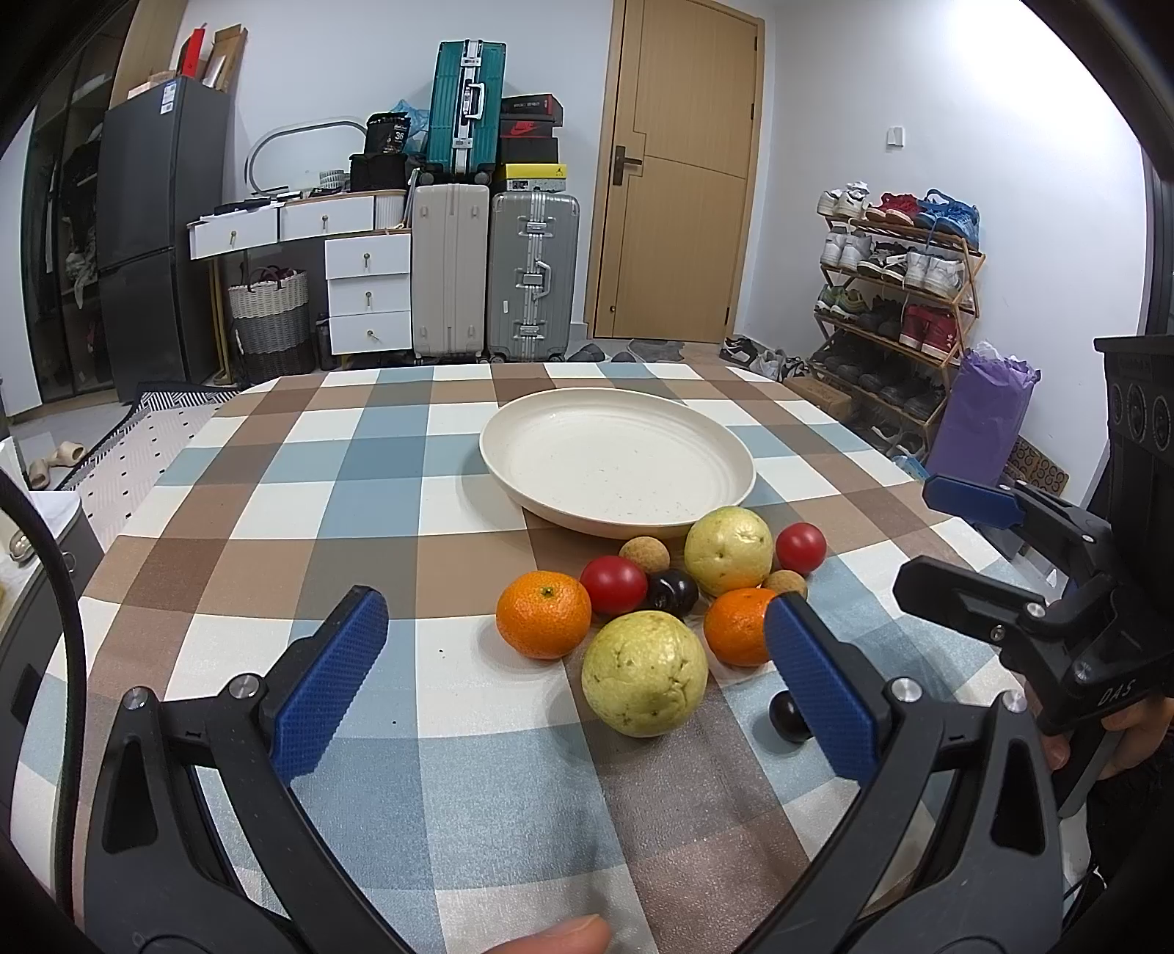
Input: Is the width of the orange at (544,610) smaller than 0.077 meters? Yes or no?
Output: yes
Input: Against the white plate at (605,461), is the red tomato at (617,584) farther from or nearer to the camera? Reply farther or closer.
Output: closer
Input: On screen, is the white plate at (605,461) positioned down or up compared with the orange at (544,610)?
Output: up
Input: From the camera's viewpoint, does the orange at (544,610) sit closer or farther than the white plate at (605,461)?
Output: closer
